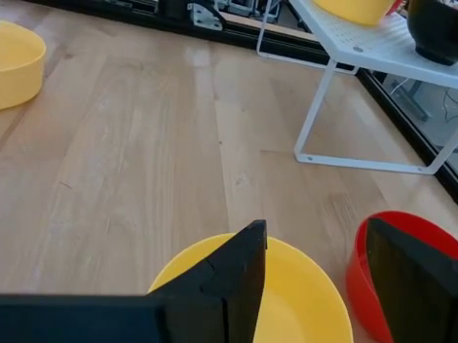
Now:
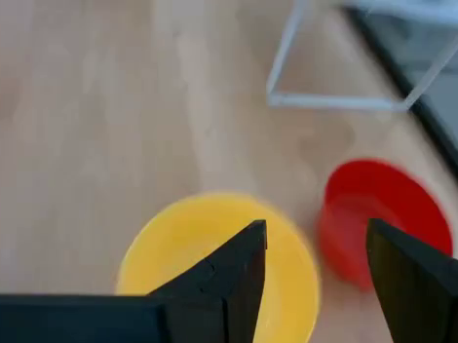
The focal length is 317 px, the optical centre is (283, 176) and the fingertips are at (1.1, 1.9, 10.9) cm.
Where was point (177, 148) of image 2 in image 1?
[208, 195]
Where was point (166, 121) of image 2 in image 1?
[200, 171]
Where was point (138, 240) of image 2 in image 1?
[164, 270]
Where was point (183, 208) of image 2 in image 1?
[208, 243]
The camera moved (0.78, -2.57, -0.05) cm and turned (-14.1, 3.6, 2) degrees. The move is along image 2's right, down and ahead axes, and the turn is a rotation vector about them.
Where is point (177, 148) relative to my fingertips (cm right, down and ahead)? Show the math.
In image 1: (208, 195)
Lens distortion: small
With the camera's turn undone = (208, 195) rotated by (14.1, -3.6, -2) degrees = (185, 119)
Disparity in y = 119 - 148 = -29 px
Pixels from centre = 119 - 176 = -57 px
Depth = (focal length × move down - pixels from centre × move ahead) / disparity = (317 × (-2.57) - (-57) × (-0.05)) / (-29) = (-814.69 - 2.85) / (-29) = -817.54 / (-29) = 28.2 cm
Right of the camera = (x - centre x) × depth / focal length = (177 - 283) × 28.2 / 317 = -9.4 cm
Down from the camera = (y - centre y) × depth / focal length = (148 - 176) × 28.2 / 317 = -2.5 cm
From the fingertips = (right, down, depth) - fingertips = (-9.4, -2.5, 28.2) - (1.1, 1.9, 10.9) = (-10.5, -4.4, 17.3) cm
Is that point where the fingertips would close? no
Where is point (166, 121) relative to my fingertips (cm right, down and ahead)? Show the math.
In image 1: (200, 171)
Lens distortion: small
With the camera's turn undone = (200, 171) rotated by (14.1, -3.6, -2) degrees = (173, 94)
Disparity in y = 94 - 121 = -27 px
Pixels from centre = 94 - 176 = -82 px
Depth = (focal length × move down - pixels from centre × move ahead) / disparity = (317 × (-2.57) - (-82) × (-0.05)) / (-27) = (-814.69 - 4.1) / (-27) = -818.79 / (-27) = 30.3 cm
Right of the camera = (x - centre x) × depth / focal length = (166 - 283) × 30.3 / 317 = -11.2 cm
Down from the camera = (y - centre y) × depth / focal length = (121 - 176) × 30.3 / 317 = -5.3 cm
From the fingertips = (right, down, depth) - fingertips = (-11.2, -5.3, 30.3) - (1.1, 1.9, 10.9) = (-12.3, -7.2, 19.4) cm
Is that point where the fingertips would close? no
